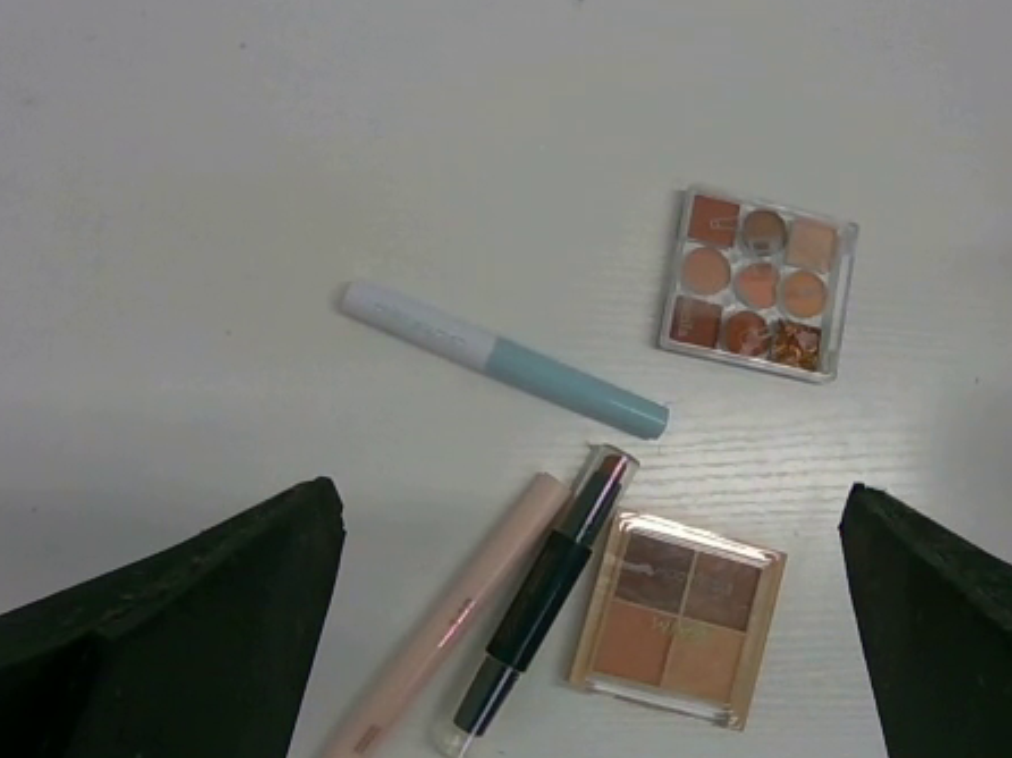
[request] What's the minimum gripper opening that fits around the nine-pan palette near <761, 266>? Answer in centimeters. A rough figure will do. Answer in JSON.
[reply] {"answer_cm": 7}
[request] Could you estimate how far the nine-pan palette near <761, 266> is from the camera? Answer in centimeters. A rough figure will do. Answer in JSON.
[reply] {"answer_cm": 35}
